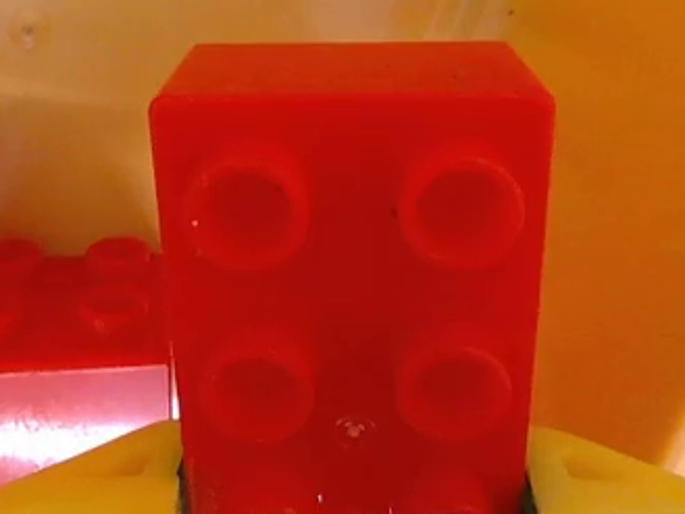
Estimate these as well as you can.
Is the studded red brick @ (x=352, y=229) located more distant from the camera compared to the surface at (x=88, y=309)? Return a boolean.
false
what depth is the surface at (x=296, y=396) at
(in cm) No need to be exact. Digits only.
7
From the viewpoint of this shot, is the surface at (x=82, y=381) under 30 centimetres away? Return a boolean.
true
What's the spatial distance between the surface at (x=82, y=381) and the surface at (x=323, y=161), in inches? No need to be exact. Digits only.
2
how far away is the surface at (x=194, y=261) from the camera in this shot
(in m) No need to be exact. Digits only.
0.07
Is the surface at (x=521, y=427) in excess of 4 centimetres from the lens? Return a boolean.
true
